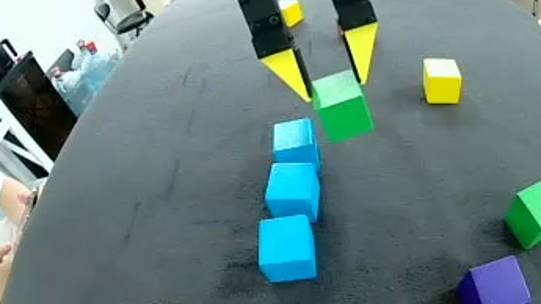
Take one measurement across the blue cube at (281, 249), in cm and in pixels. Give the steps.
Real span ~ 3.2 cm
Edge pixels: (259, 252), (314, 246)
Span in the image = sqrt((314 - 259)**2 + (252 - 246)**2) = 55 px
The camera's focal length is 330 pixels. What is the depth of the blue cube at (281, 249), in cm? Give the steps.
Depth = focal length * real span / span in the image = 330 * 3.2 / 55 = 19.2 cm
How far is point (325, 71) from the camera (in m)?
0.336
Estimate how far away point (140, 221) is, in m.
0.262
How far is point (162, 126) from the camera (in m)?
0.338
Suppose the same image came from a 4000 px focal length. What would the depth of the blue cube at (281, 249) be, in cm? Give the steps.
Depth = focal length * real span / span in the image = 4000 * 3.2 / 55 = 232.7 cm
